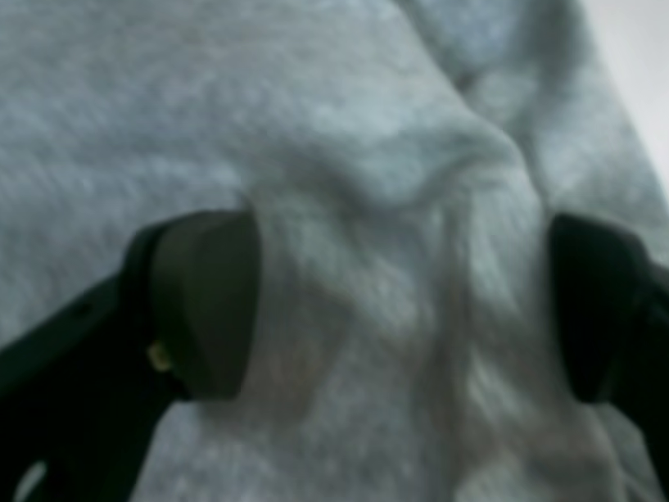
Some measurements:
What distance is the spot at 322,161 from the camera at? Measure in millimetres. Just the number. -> 111
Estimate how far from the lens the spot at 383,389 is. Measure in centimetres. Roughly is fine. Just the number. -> 12
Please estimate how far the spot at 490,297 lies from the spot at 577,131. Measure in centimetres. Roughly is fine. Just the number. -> 6
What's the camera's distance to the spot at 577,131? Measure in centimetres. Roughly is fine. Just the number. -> 12
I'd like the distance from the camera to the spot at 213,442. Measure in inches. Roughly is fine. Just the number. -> 5
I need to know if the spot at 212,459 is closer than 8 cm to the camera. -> no
